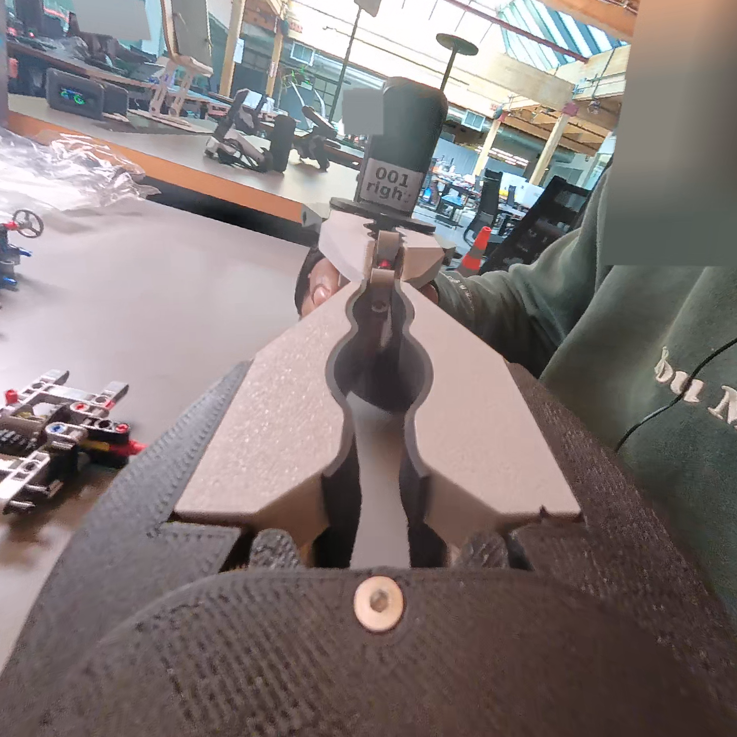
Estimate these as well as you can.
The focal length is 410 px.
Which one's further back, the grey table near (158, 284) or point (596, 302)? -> the grey table near (158, 284)
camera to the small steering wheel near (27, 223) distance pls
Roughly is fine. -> 317 millimeters
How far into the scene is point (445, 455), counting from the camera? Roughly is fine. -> 76 millimeters
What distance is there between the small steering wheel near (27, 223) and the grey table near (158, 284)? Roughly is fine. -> 106 millimeters
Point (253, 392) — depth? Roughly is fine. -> 89 millimeters
